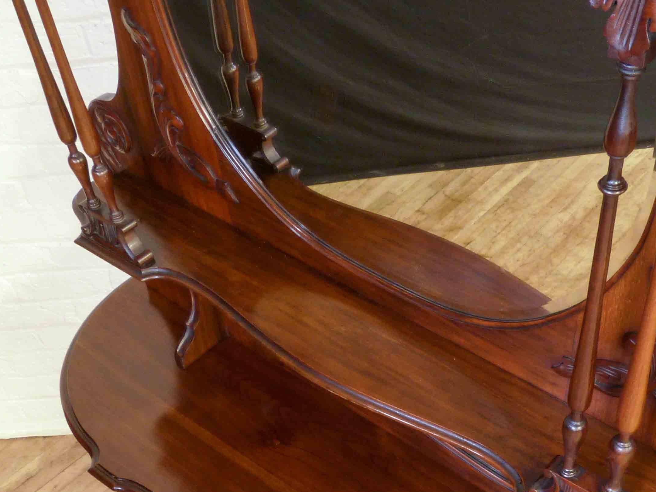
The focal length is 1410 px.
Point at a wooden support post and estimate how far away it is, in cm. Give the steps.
Position in the image: (600, 266)
Edge pixels: (567, 477), (633, 66)
Apparent size = √((633 − 567)² + (477 − 66)²) = 416 px
True size ≈ 46.2 cm
Depth = focal length × true size / apparent size = 1410 × 46.2 / 416 = 156.6 cm
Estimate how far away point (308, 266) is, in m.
2.021
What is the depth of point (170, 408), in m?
2.242
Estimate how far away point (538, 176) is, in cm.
171.8
